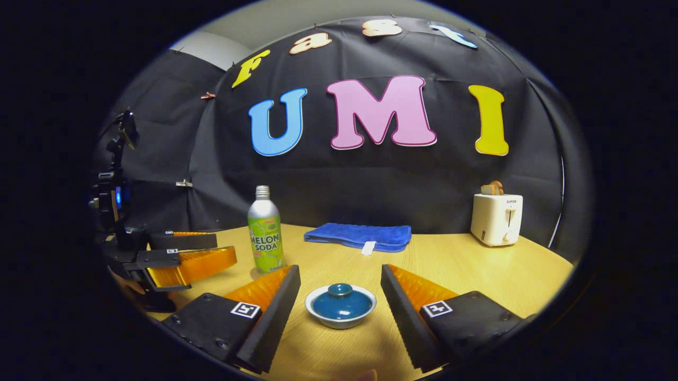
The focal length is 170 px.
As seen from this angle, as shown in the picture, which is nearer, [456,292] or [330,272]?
[456,292]

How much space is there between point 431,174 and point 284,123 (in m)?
0.659

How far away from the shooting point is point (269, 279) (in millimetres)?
112

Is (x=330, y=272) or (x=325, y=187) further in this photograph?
(x=325, y=187)

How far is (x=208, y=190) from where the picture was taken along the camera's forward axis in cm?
81.8

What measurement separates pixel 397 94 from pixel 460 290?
0.675 m

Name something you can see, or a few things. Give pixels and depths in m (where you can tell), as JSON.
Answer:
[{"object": "teacup", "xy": [340, 307], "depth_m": 0.145}, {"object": "toaster", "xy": [496, 218]}, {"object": "blue towel", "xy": [359, 235], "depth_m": 0.580}]

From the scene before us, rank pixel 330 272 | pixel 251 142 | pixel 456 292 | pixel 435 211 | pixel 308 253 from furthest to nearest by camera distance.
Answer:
pixel 251 142 > pixel 435 211 > pixel 308 253 > pixel 330 272 > pixel 456 292

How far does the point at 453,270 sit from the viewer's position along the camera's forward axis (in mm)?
283

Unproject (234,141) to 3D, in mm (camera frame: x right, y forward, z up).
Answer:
(-626, 818, 360)

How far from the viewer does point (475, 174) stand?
0.463 meters

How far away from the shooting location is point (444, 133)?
471 mm

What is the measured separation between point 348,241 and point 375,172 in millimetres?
296

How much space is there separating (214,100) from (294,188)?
1.046 m

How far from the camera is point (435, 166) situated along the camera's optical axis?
0.520 m

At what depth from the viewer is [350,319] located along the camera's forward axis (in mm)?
128

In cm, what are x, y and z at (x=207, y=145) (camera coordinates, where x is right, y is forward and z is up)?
(-85.4, 80.4, 36.2)

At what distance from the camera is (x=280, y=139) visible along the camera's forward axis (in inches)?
27.73
